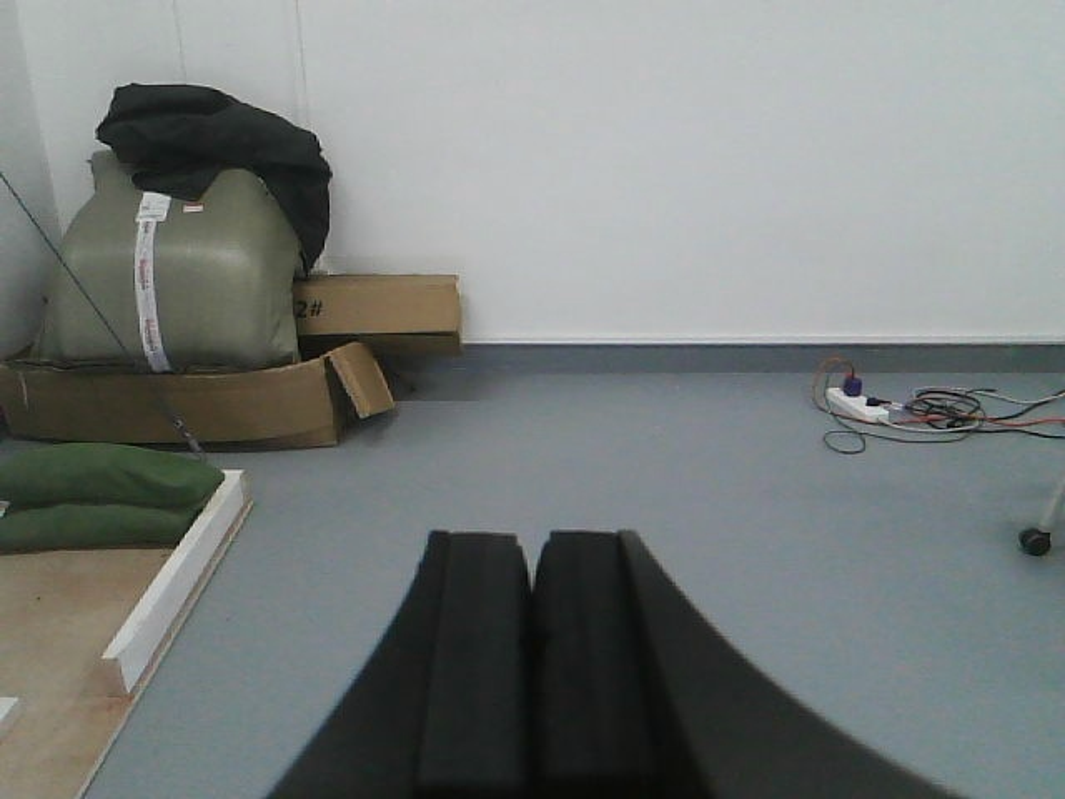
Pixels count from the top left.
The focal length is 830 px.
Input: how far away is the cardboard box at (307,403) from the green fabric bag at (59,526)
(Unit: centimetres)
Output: approximately 63.3cm
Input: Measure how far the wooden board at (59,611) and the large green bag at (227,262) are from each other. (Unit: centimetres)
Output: approximately 90.7cm
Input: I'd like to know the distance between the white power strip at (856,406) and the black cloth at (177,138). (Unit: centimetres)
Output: approximately 201.3cm
